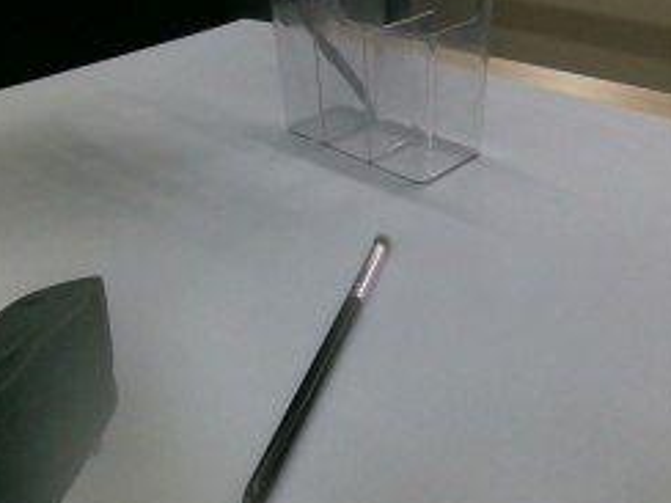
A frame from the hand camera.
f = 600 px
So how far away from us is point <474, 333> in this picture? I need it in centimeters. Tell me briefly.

Point <474, 333> lies at roughly 24.2 cm from the camera.

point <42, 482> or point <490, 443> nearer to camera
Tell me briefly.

Out of point <42, 482> and point <490, 443>, closest to the camera is point <42, 482>.

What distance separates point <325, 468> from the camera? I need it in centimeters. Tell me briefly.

The estimated depth of point <325, 468> from the camera is 19.5 cm.

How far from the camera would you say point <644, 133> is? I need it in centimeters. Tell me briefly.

In this image, the depth of point <644, 133> is roughly 38.0 cm.

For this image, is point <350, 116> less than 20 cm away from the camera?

No.

